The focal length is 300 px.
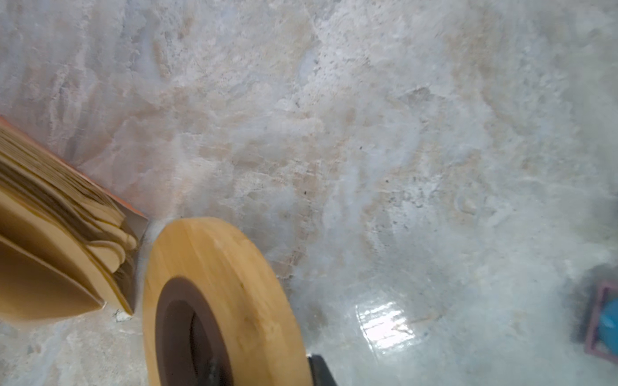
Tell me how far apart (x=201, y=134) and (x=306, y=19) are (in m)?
0.08

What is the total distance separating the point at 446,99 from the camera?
0.16 m

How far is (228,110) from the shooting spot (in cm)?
15.0

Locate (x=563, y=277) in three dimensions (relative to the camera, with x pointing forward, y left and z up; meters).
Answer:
(0.156, -0.115, -0.037)

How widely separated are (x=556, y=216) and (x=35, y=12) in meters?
0.28

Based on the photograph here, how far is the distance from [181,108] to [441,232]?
0.14 m

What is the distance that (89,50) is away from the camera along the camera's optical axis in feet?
0.48

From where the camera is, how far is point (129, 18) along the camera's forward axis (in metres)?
0.15

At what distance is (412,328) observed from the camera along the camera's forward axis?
150 millimetres

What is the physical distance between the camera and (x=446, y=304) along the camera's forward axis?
0.498ft

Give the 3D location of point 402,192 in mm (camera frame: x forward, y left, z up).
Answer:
(154, -43, 0)

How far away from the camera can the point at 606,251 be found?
6.20 inches

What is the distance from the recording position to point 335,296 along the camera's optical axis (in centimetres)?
14.9

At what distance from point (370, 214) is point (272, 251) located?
0.05 metres

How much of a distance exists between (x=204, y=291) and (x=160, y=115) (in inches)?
4.05

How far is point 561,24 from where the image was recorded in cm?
16.2

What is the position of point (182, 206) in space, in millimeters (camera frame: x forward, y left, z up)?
(146, 66, -6)

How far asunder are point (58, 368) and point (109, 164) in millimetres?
107
